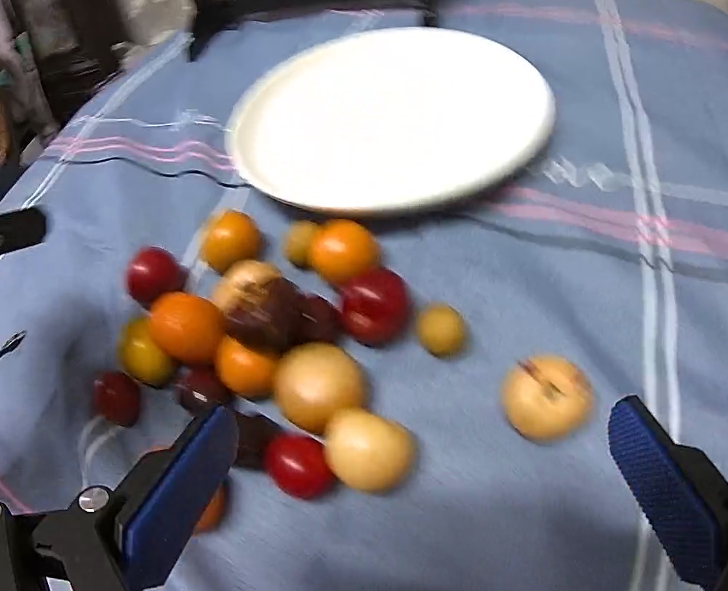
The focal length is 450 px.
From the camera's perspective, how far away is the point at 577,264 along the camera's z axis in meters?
0.243

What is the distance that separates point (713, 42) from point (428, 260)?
471 mm

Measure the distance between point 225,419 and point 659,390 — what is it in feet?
0.674

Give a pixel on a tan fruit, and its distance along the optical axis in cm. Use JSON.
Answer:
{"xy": [548, 397], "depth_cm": 18.5}

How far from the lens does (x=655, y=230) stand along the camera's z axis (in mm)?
241

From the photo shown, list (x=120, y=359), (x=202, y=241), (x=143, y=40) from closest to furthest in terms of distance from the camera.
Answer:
(x=120, y=359) → (x=202, y=241) → (x=143, y=40)

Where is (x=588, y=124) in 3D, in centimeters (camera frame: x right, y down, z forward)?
(17.7, -13.8, 30.7)

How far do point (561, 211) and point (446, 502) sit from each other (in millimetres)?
193

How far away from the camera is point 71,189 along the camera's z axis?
1.343ft

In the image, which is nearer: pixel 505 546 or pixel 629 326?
pixel 505 546

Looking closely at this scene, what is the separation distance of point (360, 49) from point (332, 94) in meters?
0.063

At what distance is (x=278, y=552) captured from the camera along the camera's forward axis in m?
0.189

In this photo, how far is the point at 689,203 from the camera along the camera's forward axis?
0.804 ft

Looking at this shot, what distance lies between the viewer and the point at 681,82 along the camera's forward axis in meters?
0.312

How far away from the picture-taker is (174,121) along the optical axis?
1.423 ft

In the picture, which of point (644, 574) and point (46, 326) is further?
point (46, 326)

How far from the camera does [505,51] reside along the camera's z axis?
0.341 metres

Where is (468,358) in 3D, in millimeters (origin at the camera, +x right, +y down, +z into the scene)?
(54, 33, 229)
